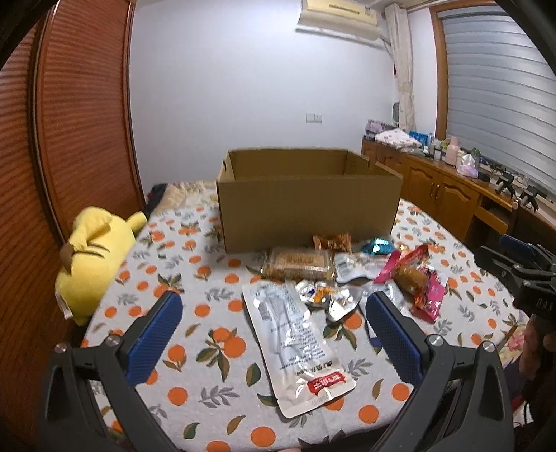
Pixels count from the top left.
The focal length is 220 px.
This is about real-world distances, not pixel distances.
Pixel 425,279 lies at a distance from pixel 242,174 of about 437 mm.
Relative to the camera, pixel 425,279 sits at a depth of 241 mm.
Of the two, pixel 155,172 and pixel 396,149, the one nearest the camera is pixel 396,149.
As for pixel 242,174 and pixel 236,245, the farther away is pixel 242,174.
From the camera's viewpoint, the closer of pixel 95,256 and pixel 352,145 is pixel 95,256.
